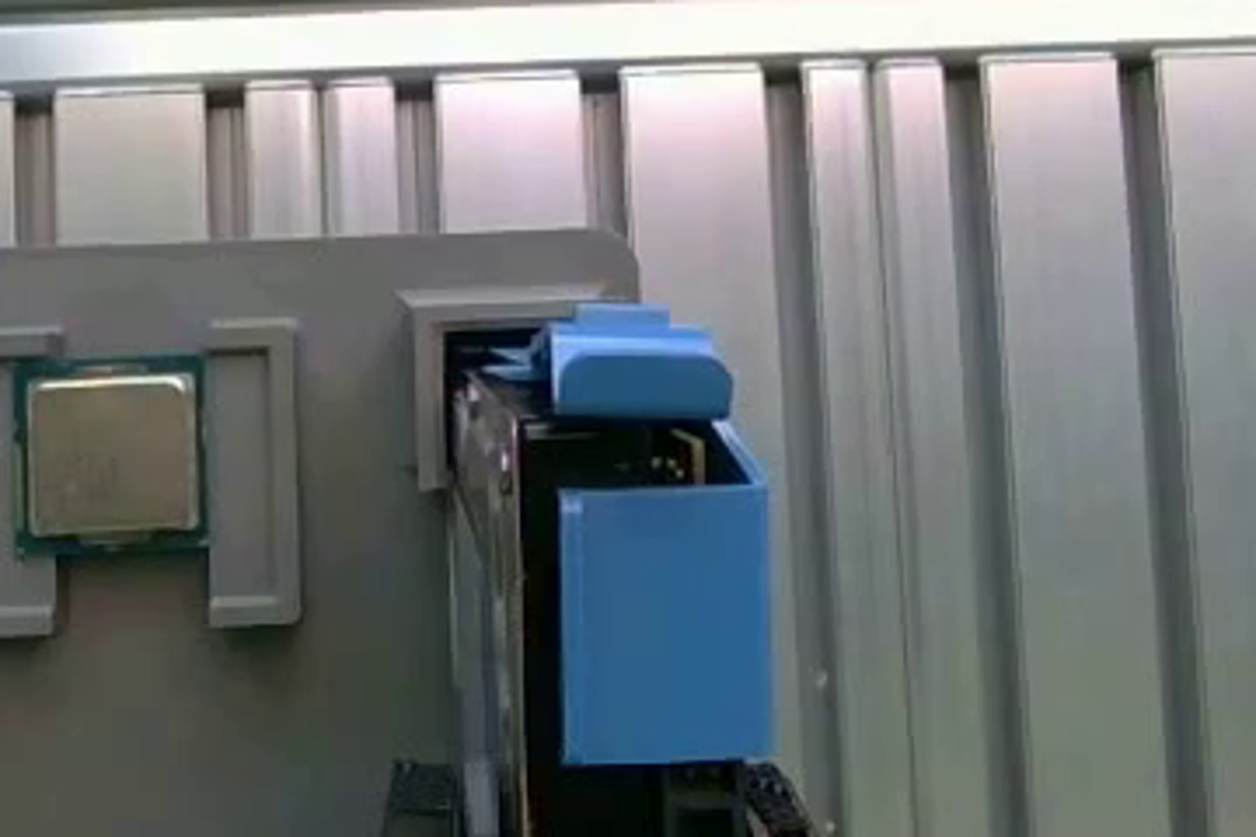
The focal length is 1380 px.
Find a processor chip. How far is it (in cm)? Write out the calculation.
Location: (109, 430)
Opposite edges: (107, 365), (113, 546)
Size in the image = √((113 - 107)² + (546 - 365)²) = 181 px
True size ≈ 3.5 cm
Distance = focal length × true size / size in the image = 1380 × 3.5 / 181 = 26.7 cm
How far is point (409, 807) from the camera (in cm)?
14.1
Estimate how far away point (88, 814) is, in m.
0.270
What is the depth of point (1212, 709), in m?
0.295
